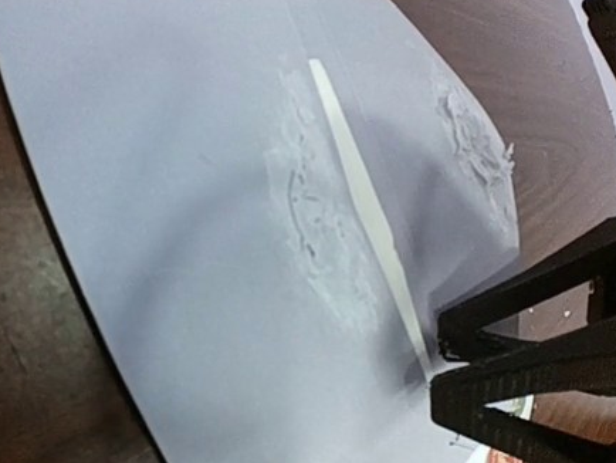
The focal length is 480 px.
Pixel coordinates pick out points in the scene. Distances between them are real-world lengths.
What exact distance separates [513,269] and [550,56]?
24.9 cm

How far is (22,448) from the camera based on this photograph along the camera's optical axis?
0.250 ft

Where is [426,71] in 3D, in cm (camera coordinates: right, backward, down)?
(5.2, -19.8, -7.0)

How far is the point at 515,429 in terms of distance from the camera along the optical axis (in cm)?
11.8

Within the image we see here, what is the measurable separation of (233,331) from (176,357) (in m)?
0.02

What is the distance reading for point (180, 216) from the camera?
10.9cm

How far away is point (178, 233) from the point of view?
4.26 inches

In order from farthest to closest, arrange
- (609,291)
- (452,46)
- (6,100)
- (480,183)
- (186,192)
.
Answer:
(452,46) → (480,183) → (609,291) → (186,192) → (6,100)

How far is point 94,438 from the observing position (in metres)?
0.09

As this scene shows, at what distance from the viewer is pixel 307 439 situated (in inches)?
4.73

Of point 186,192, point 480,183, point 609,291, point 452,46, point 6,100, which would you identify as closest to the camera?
point 6,100

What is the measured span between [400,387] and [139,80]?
12.0cm

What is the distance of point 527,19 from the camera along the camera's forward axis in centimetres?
34.6

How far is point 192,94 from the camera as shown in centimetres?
11.8

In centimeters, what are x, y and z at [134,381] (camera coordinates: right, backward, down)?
(-3.7, -9.4, 3.2)

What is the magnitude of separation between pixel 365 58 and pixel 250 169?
0.245 feet

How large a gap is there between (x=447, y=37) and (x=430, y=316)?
147 millimetres

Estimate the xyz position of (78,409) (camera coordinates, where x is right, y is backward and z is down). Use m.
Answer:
(-0.047, -0.086, 0.036)

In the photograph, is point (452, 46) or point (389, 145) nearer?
point (389, 145)

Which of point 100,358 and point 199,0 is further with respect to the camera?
point 199,0

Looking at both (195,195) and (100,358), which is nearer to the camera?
(100,358)

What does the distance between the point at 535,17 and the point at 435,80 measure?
0.825 ft

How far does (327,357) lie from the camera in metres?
0.13
